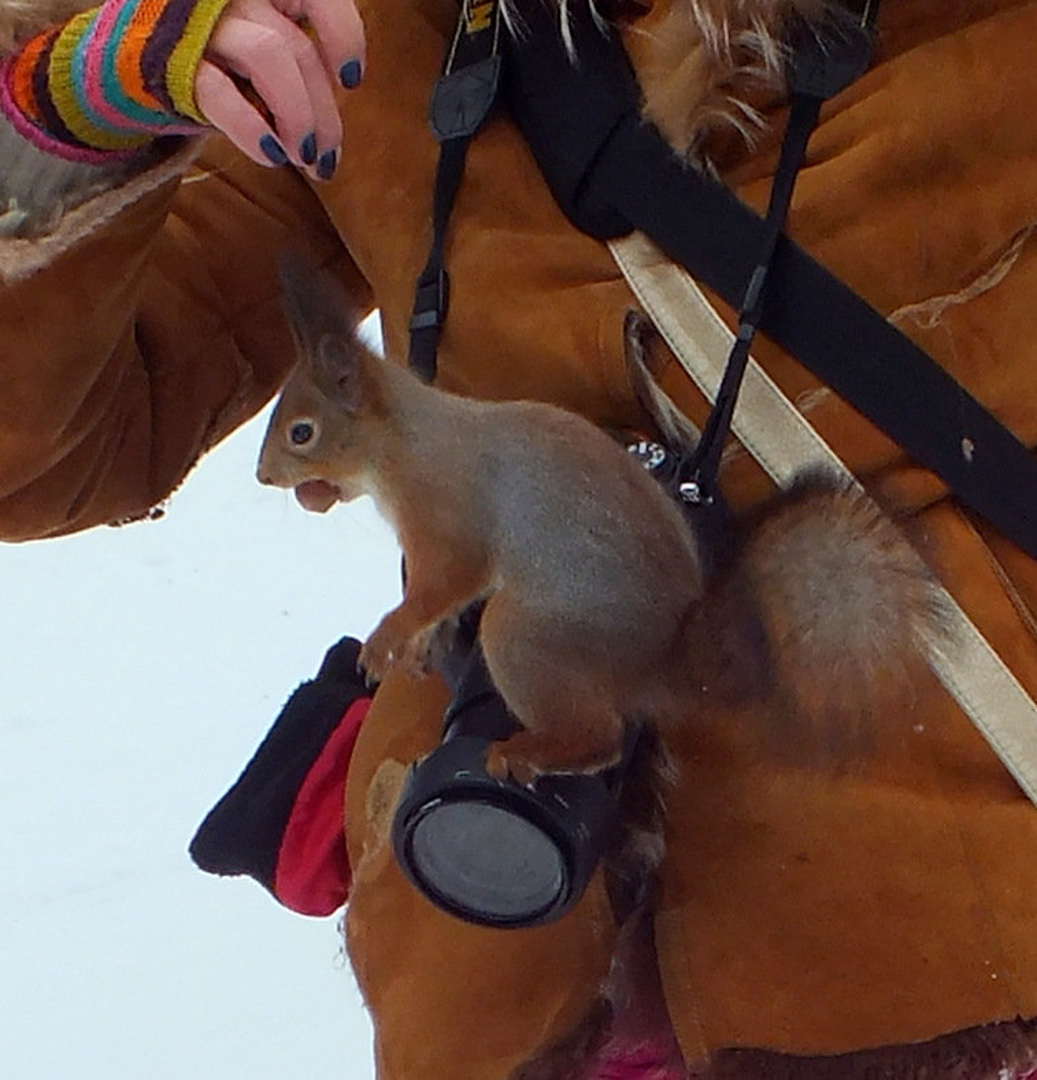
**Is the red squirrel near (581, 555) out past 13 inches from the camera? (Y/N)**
Y

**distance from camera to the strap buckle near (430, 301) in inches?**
38.2

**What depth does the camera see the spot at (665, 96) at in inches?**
36.8

